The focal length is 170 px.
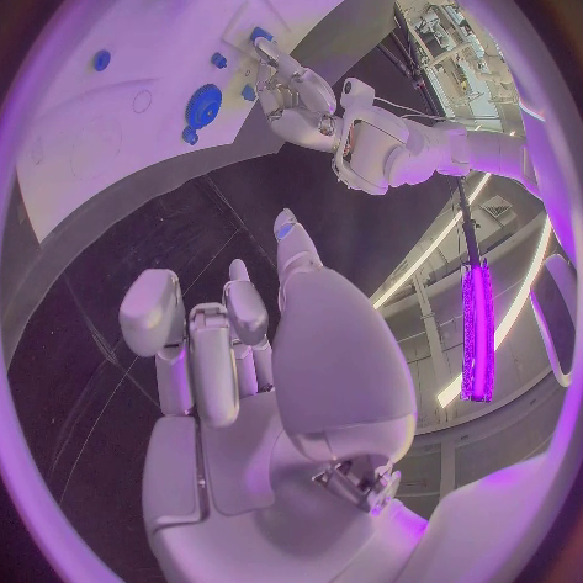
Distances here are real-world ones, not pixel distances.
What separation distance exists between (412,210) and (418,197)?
96 millimetres

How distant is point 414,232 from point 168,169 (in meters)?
1.493

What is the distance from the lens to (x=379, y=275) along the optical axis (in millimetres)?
1223

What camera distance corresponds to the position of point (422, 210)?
3.302 feet

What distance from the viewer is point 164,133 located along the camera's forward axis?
0.485 ft

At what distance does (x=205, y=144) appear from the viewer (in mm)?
251

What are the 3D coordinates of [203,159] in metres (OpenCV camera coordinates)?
(-0.189, -0.230, 0.288)

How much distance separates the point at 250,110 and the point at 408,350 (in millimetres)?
3180

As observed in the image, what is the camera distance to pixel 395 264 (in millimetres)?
1174

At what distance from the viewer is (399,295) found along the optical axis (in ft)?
8.591

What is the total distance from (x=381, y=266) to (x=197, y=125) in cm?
132.0

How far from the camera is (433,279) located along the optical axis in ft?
8.028

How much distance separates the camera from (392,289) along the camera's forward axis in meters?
2.172

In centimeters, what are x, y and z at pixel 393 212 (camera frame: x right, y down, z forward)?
(73.0, -44.8, 100.7)

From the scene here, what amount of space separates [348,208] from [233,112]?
0.900m

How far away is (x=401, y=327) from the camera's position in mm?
2528

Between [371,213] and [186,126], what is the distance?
3.655ft

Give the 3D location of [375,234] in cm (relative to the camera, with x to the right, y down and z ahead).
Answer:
(59.9, -32.3, 107.7)
